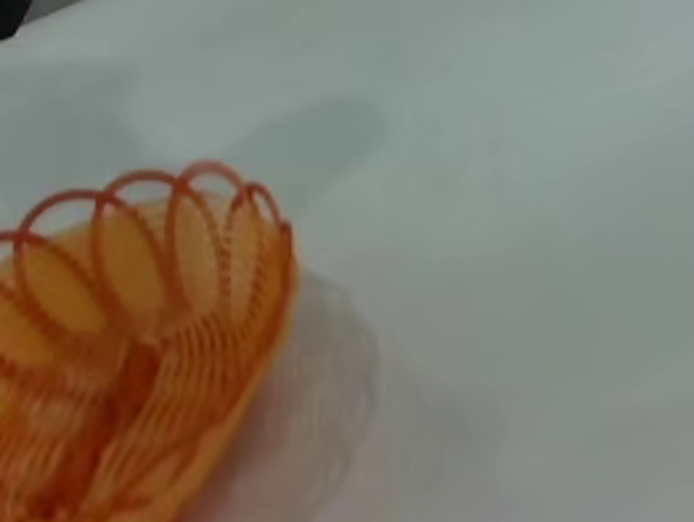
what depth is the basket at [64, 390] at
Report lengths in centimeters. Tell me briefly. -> The z-distance from the camera to the basket at [64, 390] is 53.9 centimeters.
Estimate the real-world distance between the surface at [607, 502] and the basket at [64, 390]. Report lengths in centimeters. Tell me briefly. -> The distance of the surface at [607, 502] from the basket at [64, 390] is about 18.4 centimeters.
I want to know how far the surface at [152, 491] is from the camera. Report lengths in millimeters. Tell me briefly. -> From the lens, the surface at [152, 491] is about 441 millimeters away.
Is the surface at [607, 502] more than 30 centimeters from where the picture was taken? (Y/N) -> Y.
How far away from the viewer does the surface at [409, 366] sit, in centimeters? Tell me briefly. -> Measured from the camera, the surface at [409, 366] is 54.7 centimeters away.
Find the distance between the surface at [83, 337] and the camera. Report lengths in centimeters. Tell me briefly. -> The estimated depth of the surface at [83, 337] from the camera is 55.2 centimeters.
